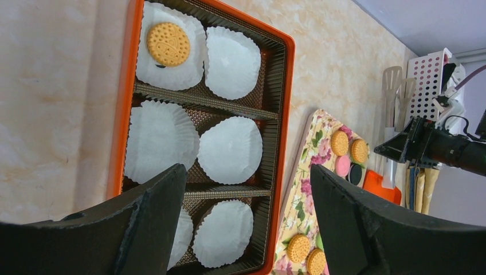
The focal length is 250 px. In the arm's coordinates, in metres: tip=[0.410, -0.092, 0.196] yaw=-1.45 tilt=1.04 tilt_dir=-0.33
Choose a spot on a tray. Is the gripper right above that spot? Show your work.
Tray: at (231, 18)
Going straight down, the gripper lands at: (159, 156)
Offset right in the picture: about 0.070 m
Offset up in the picture: about 0.164 m
Picture right, in the arm's axes = (cos(yaw), sin(yaw)) = (cos(-1.45), sin(-1.45)) = (0.121, -0.993)
Picture up, in the arm's axes = (-sin(yaw), cos(yaw)) = (0.993, 0.121)
Move = offset right * picture right + offset up * picture up = 0.070 * (0.121, -0.993) + 0.164 * (0.993, 0.121) = (0.171, -0.050) m
New position = tip + move = (0.410, -0.092) + (0.171, -0.050) = (0.581, -0.142) m
Distance to move = sqrt(0.171^2 + (-0.050)^2) = 0.178 m
Lined up (within 0.02 m)? 0.178 >= 0.02, so no
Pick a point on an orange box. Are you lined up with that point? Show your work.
Orange box: at (215, 14)
Going straight down, the gripper lands at: (159, 156)
Offset right in the picture: about 0.049 m
Offset up in the picture: about 0.164 m
Picture right, in the arm's axes = (cos(yaw), sin(yaw)) = (cos(-1.45), sin(-1.45)) = (0.121, -0.993)
Picture up, in the arm's axes = (-sin(yaw), cos(yaw)) = (0.993, 0.121)
Move = offset right * picture right + offset up * picture up = 0.049 * (0.121, -0.993) + 0.164 * (0.993, 0.121) = (0.169, -0.029) m
New position = tip + move = (0.410, -0.092) + (0.169, -0.029) = (0.579, -0.121) m
Distance to move = sqrt(0.169^2 + (-0.029)^2) = 0.171 m
Lined up (within 0.02 m)? 0.171 >= 0.02, so no
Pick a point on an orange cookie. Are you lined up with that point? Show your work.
Orange cookie: at (167, 40)
Going straight down, the gripper lands at: (159, 156)
Offset right in the picture: about 0.003 m
Offset up in the picture: about 0.132 m
Picture right, in the arm's axes = (cos(yaw), sin(yaw)) = (cos(-1.45), sin(-1.45)) = (0.121, -0.993)
Picture up, in the arm's axes = (-sin(yaw), cos(yaw)) = (0.993, 0.121)
Move = offset right * picture right + offset up * picture up = 0.003 * (0.121, -0.993) + 0.132 * (0.993, 0.121) = (0.131, 0.013) m
New position = tip + move = (0.410, -0.092) + (0.131, 0.013) = (0.541, -0.079) m
Distance to move = sqrt(0.131^2 + 0.013^2) = 0.132 m
Lined up (within 0.02 m)? 0.132 >= 0.02, so no
